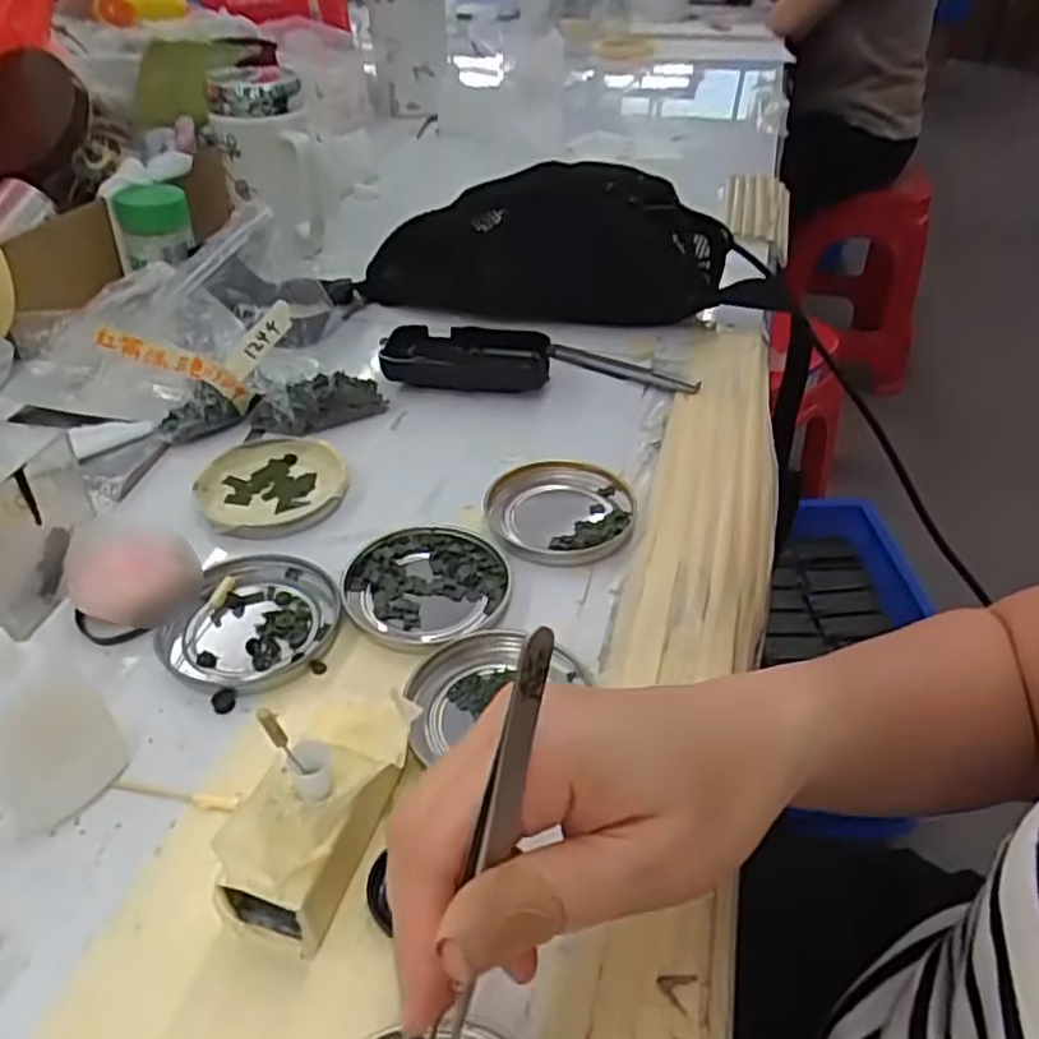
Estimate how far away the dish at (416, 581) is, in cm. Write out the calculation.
Edges: (341, 589), (511, 589)
True size ≈ 8.2 cm
Size in the image = 511 - 341 = 170 px
Focal length ≈ 810 px
Depth = focal length × true size / size in the image = 810 × 8.2 / 170 = 39.1 cm
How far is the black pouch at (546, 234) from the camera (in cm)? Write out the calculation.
Edges: (394, 230), (732, 249)
True size ≈ 25.8 cm
Size in the image = √((732 - 394)² + (249 - 230)²) = 339 px
Depth = focal length × true size / size in the image = 810 × 25.8 / 339 = 61.6 cm
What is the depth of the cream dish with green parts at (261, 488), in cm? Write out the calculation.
Edges: (197, 508), (347, 467)
True size ≈ 8.6 cm
Size in the image = √((347 - 197)² + (508 - 467)²) = 156 px
Depth = focal length × true size / size in the image = 810 × 8.6 / 156 = 44.7 cm
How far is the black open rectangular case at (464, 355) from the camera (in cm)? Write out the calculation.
Edges: (378, 356), (549, 362)
True size ≈ 11.5 cm
Size in the image = √((549 - 378)² + (362 - 356)²) = 171 px
Depth = focal length × true size / size in the image = 810 × 11.5 / 171 = 54.5 cm
